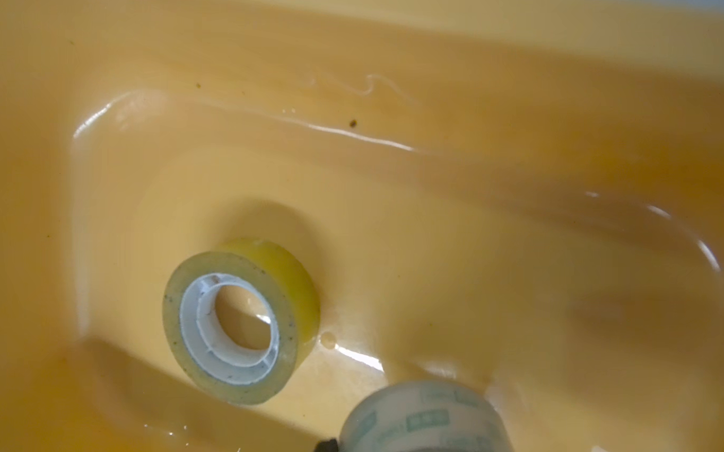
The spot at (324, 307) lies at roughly 120 mm from the camera.
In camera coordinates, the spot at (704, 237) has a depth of 90 mm.
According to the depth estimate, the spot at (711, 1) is 87 mm from the camera.
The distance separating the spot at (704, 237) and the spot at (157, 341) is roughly 181 mm.
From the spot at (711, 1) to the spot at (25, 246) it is 212 mm.
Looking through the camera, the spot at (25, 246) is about 126 mm away.
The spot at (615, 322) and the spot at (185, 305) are 128 mm apart.
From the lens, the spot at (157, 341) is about 142 mm away.
